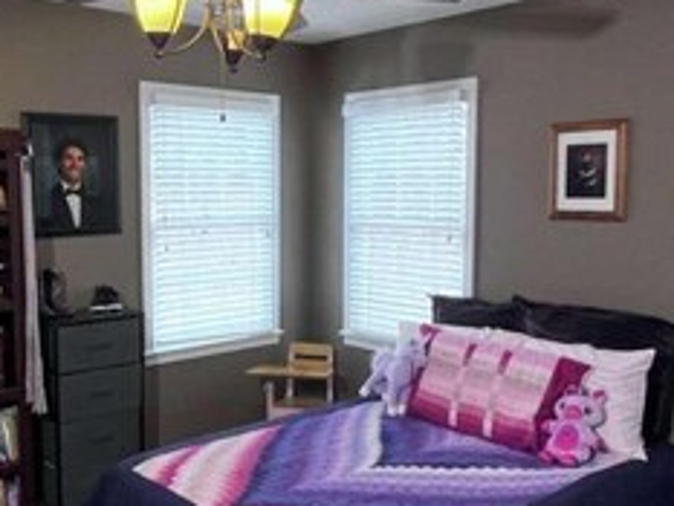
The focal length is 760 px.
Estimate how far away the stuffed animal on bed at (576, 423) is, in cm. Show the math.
Endpoints: (575, 390), (575, 468)
True size ≈ 28.2 cm
Size in the image = 468 - 390 = 78 px
Depth = focal length × true size / size in the image = 760 × 28.2 / 78 = 274.8 cm
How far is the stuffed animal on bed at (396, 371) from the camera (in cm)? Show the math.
Endpoints: (415, 327), (383, 410)
True size ≈ 38.6 cm
Size in the image = √((415 - 383)² + (410 - 327)²) = 89 px
Depth = focal length × true size / size in the image = 760 × 38.6 / 89 = 329.6 cm
